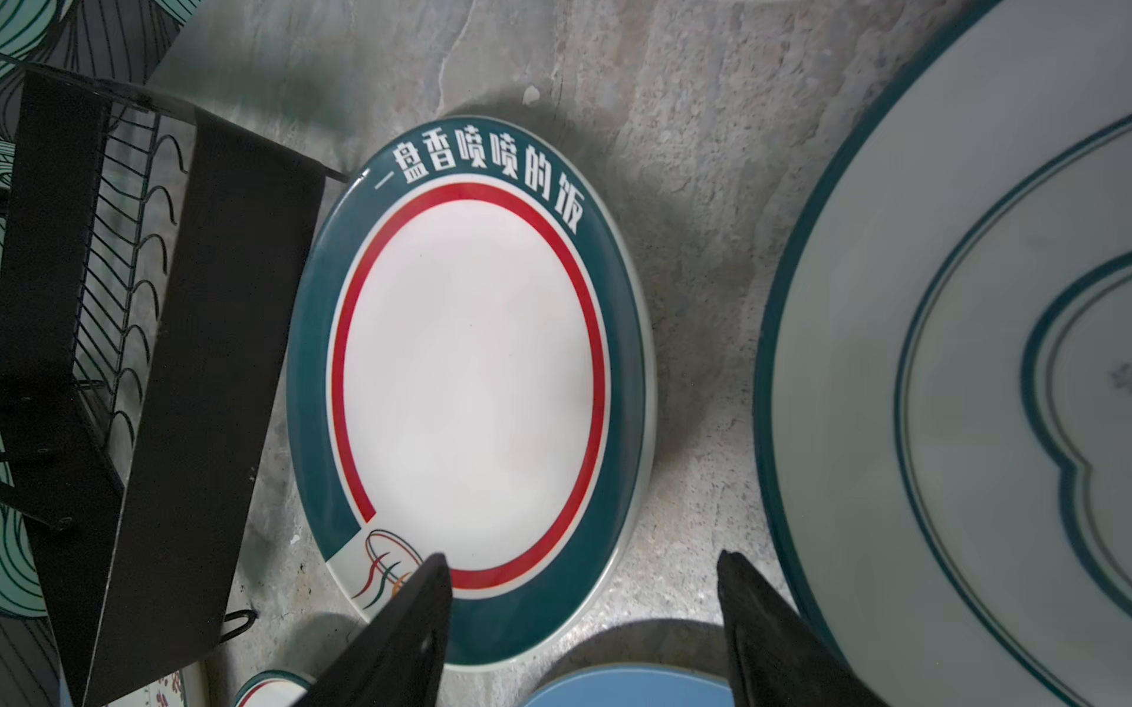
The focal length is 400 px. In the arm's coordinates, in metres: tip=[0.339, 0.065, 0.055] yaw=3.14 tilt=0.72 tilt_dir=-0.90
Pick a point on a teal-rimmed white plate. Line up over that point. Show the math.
Teal-rimmed white plate: pixel (473, 376)
Going straight down, the gripper lands at: (623, 533)
Offset right in the picture ≈ -0.077 m
Offset up in the picture ≈ 0.045 m
Picture right, in the arm's axes = (cos(yaw), sin(yaw)) = (cos(3.14), sin(3.14)) = (-1.000, 0.002)
Picture up, in the arm's axes = (-sin(yaw), cos(yaw)) = (-0.002, -1.000)
Move = offset right × picture right + offset up × picture up = -0.077 × (-1.000, 0.002) + 0.045 × (-0.002, -1.000) = (0.077, -0.045) m
Target = tip + move = (0.339, 0.065) + (0.077, -0.045) = (0.416, 0.020) m
Length of the move = √(0.077² + (-0.045)²) = 0.089 m
Lined up before the move (within 0.02 m)? 0.089 ≥ 0.02, so no
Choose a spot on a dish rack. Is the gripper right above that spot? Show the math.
Dish rack: pixel (143, 227)
Going straight down, the gripper lands at: (623, 533)
Offset right in the picture ≈ -0.406 m
Offset up in the picture ≈ 0.160 m
Picture right, in the arm's axes = (cos(yaw), sin(yaw)) = (cos(3.14), sin(3.14)) = (-1.000, 0.002)
Picture up, in the arm's axes = (-sin(yaw), cos(yaw)) = (-0.002, -1.000)
Move = offset right × picture right + offset up × picture up = -0.406 × (-1.000, 0.002) + 0.160 × (-0.002, -1.000) = (0.406, -0.161) m
Target = tip + move = (0.339, 0.065) + (0.406, -0.161) = (0.745, -0.096) m
Length of the move = √(0.406² + (-0.161)²) = 0.437 m
Lined up (within 0.02 m)? 0.437 ≥ 0.02, so no
